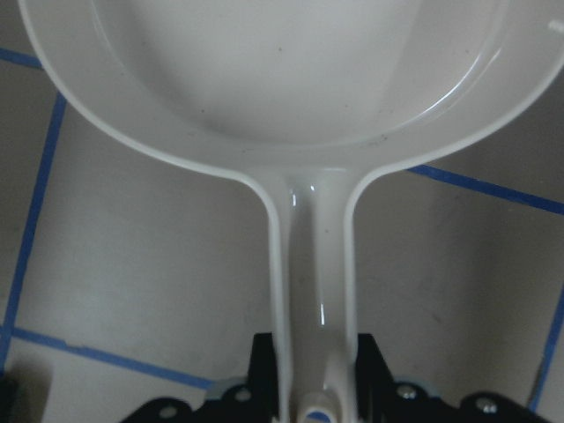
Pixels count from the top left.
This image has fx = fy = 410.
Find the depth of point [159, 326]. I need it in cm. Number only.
37.1

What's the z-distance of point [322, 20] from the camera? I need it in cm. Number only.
19.5

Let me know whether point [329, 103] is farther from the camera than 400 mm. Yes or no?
No.

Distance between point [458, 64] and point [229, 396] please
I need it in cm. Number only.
17.4

